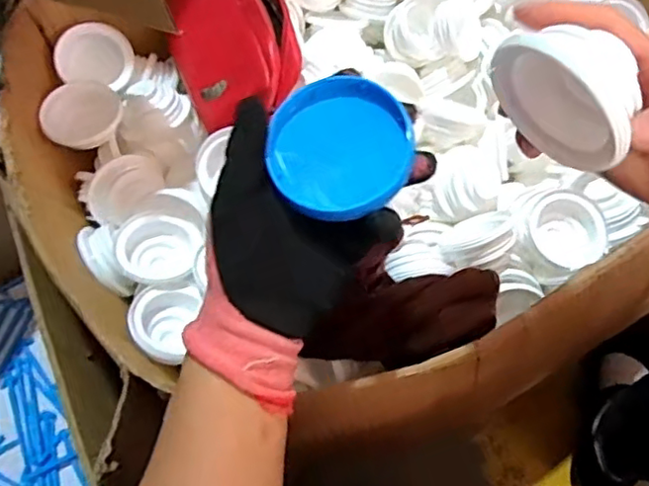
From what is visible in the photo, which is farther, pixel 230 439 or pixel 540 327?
pixel 540 327

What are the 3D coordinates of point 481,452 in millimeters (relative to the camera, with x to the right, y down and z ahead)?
(197, 260, 784)

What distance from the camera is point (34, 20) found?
59.5 cm

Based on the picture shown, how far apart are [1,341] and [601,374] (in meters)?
0.783

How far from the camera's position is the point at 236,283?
0.320 m

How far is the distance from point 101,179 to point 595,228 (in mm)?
459

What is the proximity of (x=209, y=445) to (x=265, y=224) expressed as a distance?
0.370 ft

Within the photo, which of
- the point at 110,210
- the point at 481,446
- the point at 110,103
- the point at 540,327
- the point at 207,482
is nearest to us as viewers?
the point at 207,482

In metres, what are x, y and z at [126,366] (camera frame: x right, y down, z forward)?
(-0.140, 0.087, 0.454)

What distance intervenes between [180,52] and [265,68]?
128 mm

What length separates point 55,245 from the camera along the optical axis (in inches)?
20.78

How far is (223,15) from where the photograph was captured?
585mm

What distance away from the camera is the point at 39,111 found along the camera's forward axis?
587mm

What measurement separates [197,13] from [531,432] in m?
0.667

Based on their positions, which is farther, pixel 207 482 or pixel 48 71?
pixel 48 71

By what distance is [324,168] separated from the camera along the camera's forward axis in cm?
32.9

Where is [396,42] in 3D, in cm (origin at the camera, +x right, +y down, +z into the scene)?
(7.9, -22.2, 65.1)

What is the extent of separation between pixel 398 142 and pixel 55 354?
0.439 meters

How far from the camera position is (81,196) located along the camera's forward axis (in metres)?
0.589

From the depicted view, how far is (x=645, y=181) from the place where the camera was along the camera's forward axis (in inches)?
12.44

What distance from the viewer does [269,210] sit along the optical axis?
32.9 centimetres

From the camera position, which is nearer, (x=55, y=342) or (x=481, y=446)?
(x=55, y=342)

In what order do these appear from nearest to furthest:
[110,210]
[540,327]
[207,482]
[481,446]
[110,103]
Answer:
[207,482], [540,327], [110,210], [110,103], [481,446]
